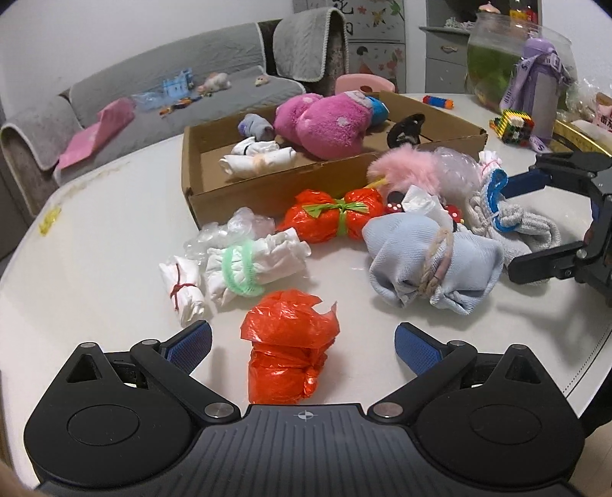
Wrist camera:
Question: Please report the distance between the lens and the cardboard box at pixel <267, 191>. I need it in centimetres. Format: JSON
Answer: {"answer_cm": 21.5}

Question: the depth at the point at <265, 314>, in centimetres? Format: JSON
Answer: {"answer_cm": 11.4}

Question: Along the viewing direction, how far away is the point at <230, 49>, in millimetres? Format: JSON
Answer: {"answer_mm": 1222}

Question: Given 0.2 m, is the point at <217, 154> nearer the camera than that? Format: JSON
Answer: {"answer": false}

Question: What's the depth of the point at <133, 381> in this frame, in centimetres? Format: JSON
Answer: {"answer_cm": 7.8}

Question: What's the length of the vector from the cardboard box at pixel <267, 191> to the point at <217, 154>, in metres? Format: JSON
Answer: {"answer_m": 0.201}

